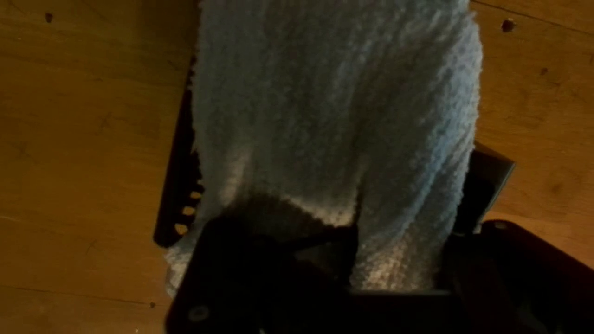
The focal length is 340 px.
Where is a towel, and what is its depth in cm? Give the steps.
Pixel: (335, 86)
Edges: (197, 147), (472, 147)
Size in pixels = 472 - 197 = 275 px
Real size ~ 9.3 cm
Distance from the camera = focal length * real size / size in pixels = 340 * 9.3 / 275 = 11.5 cm
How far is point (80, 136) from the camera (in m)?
0.255
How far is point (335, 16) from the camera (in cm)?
10.6
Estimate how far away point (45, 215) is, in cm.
27.7
